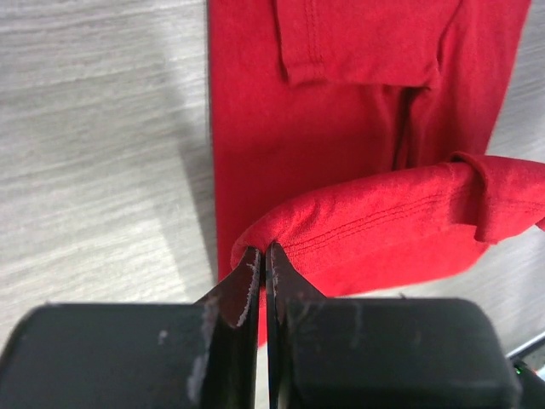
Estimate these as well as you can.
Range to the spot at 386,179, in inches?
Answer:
7.0 in
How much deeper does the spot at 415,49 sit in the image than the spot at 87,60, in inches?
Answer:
2.0 in
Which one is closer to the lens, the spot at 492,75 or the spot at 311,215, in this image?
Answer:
The spot at 311,215
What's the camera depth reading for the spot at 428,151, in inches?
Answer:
9.8 in
